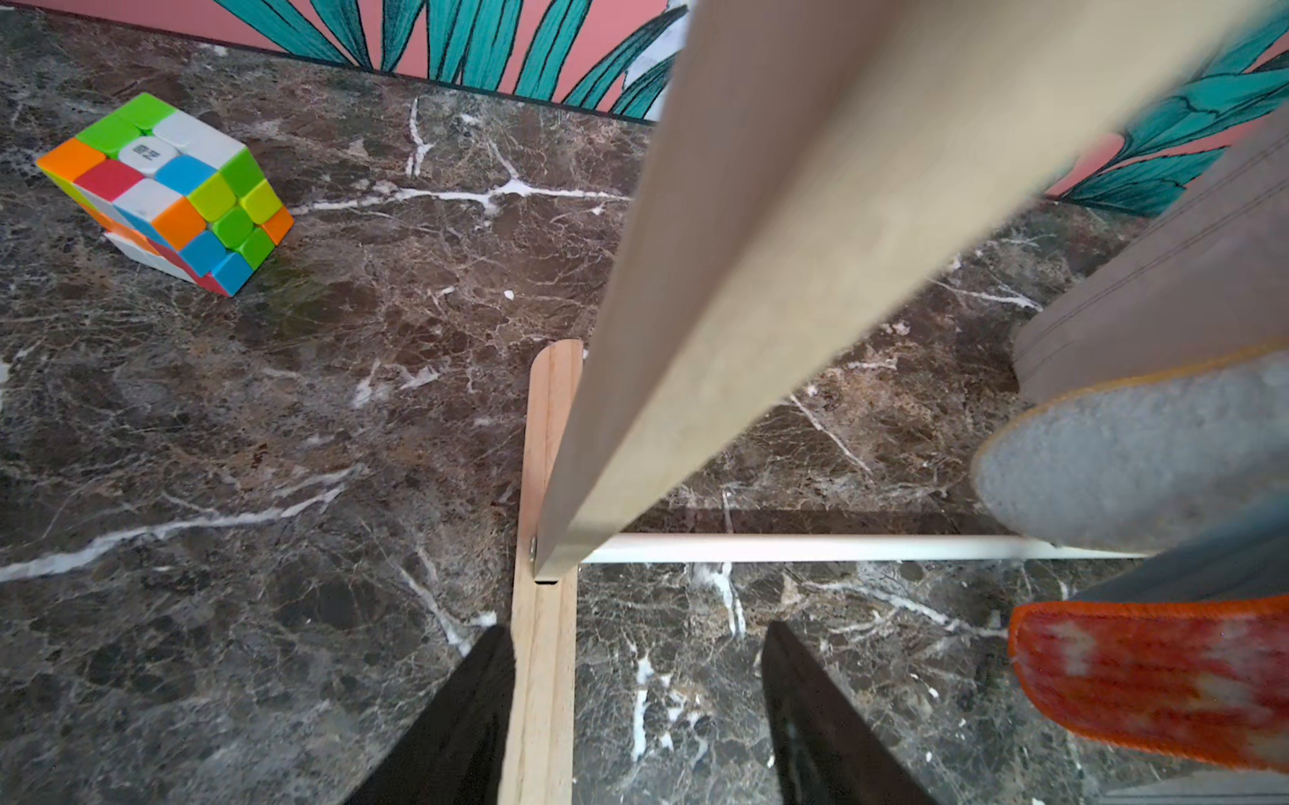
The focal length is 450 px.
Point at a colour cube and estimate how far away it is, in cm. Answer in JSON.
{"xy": [172, 186], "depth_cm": 20.3}
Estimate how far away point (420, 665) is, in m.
0.201
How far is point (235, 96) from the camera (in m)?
0.295
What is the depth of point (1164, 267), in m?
0.247
